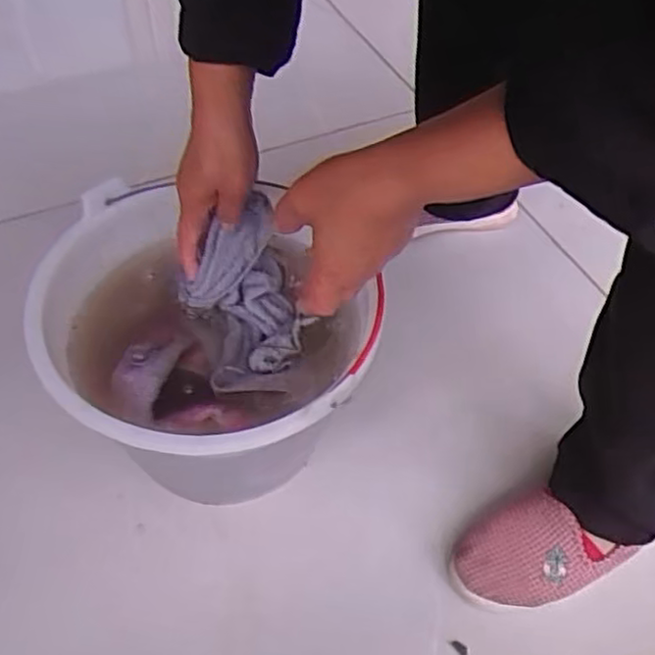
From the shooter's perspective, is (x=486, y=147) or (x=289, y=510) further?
(x=289, y=510)

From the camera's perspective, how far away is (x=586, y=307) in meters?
0.869

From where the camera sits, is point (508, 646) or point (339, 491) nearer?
point (508, 646)

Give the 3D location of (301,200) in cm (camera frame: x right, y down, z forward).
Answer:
(-1.6, -7.9, 43.5)

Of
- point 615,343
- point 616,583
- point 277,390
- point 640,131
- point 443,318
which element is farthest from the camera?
point 443,318

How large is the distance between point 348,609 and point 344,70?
80.3cm

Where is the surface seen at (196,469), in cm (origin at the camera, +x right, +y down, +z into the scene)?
(-11.9, 12.9, 63.7)

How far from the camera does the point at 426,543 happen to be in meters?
0.674

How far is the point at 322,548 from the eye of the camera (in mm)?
680

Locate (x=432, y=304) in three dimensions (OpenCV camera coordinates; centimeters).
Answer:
(12.8, -2.8, 85.1)

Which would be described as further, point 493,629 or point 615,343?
point 493,629

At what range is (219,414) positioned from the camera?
22.71 inches

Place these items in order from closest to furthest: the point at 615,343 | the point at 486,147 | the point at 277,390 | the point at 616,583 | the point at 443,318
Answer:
the point at 486,147 → the point at 615,343 → the point at 277,390 → the point at 616,583 → the point at 443,318

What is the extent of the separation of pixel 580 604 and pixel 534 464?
146 mm

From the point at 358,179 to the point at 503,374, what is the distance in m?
0.465

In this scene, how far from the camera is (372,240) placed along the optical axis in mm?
424

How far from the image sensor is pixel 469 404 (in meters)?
0.775

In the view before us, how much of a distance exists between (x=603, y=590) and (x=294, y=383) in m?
0.345

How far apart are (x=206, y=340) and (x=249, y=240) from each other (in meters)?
0.097

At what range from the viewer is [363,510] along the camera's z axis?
0.696 m

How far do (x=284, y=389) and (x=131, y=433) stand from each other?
0.447 feet

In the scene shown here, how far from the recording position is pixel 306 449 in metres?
0.711

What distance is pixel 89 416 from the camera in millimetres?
517
